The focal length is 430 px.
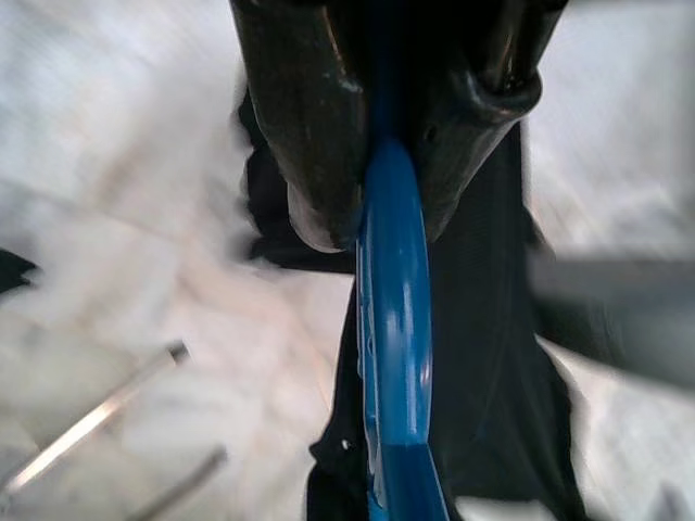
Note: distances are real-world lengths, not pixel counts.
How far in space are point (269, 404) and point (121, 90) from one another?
0.693 m

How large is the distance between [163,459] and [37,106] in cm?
77.6

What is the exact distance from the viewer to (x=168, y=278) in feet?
2.806

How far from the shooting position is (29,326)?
0.867 m

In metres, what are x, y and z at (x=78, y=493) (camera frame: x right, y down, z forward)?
(-0.630, 0.542, 1.001)

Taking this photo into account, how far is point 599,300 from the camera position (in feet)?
1.019

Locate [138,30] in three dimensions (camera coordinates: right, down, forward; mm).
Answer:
(-342, -383, 705)

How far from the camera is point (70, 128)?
0.745 meters

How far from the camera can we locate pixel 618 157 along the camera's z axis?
2.852 ft

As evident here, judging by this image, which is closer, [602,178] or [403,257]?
[403,257]

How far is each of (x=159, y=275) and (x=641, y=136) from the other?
1007mm

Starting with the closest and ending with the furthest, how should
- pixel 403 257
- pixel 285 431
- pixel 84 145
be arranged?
1. pixel 403 257
2. pixel 84 145
3. pixel 285 431

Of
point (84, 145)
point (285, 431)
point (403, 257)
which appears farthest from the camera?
point (285, 431)

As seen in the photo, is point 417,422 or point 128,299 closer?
point 417,422

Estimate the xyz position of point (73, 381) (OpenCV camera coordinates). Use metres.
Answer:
(-0.583, 0.252, 0.910)

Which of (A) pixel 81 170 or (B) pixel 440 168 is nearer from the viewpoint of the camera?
(B) pixel 440 168

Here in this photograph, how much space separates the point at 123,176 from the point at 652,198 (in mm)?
1064

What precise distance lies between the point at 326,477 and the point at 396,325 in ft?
0.418

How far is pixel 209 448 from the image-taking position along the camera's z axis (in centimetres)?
99.6

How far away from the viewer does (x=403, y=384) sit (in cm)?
6.6

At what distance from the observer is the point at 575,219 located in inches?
35.23

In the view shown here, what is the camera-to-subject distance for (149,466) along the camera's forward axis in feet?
3.268

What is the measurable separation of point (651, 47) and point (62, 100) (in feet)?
3.555
